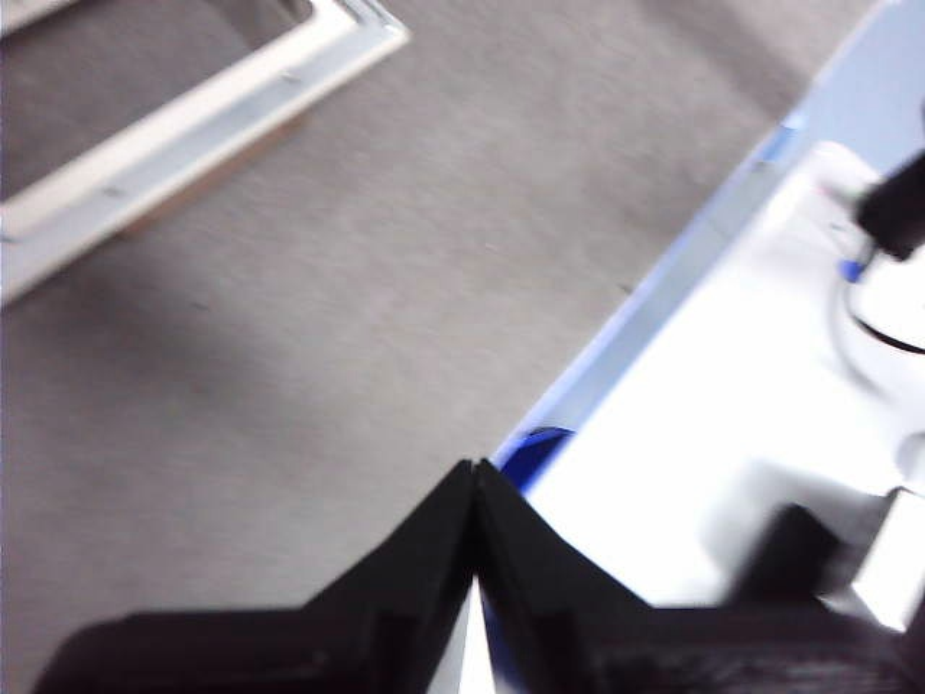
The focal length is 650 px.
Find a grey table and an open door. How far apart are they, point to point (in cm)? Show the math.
Grey table: at (363, 289), depth ≈ 40.9 cm
Open door: at (218, 109), depth ≈ 37.4 cm
Gap in the image plane ≈ 12.5 cm
Depth gap = 40.9 − 37.4 = 3.5 cm
Total distance = √(gap in the image plane² + depth gap²) = √(12.5² + 3.5²) = 13.0 cm
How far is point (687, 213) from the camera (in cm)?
48.7
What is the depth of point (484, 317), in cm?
42.2
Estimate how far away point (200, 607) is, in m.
0.334
